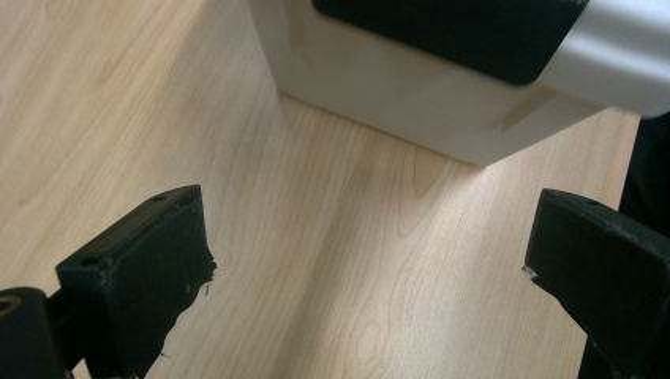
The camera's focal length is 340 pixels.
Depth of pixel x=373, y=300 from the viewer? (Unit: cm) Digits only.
20.7
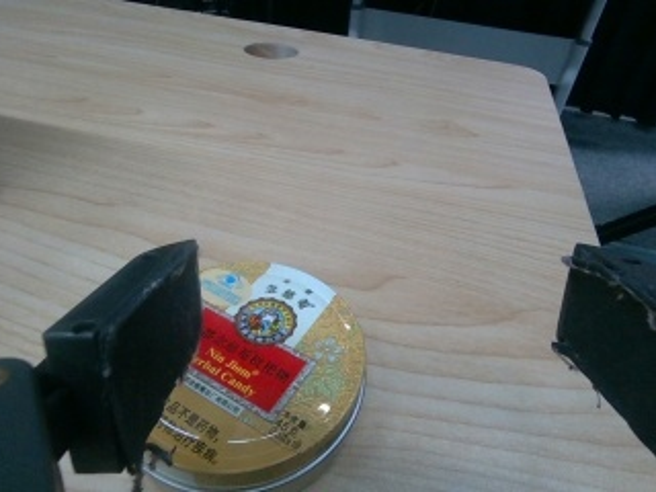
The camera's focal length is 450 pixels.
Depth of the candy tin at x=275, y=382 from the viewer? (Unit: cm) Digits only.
11.7
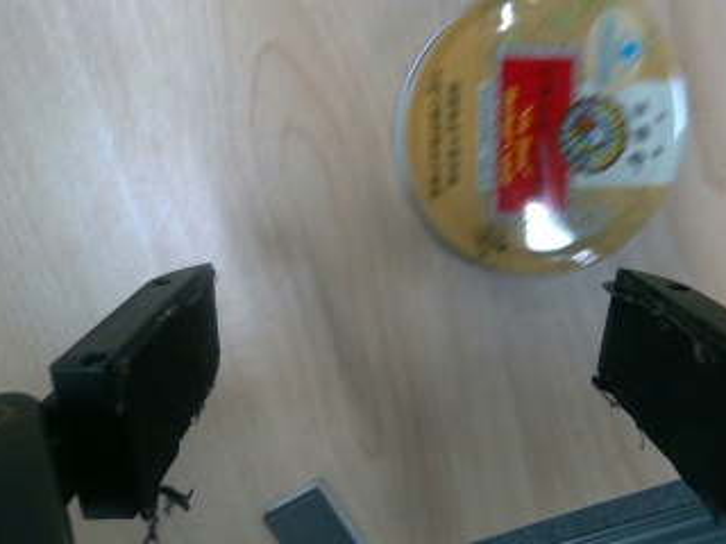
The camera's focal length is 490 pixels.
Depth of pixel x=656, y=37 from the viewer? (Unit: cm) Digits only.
11.6
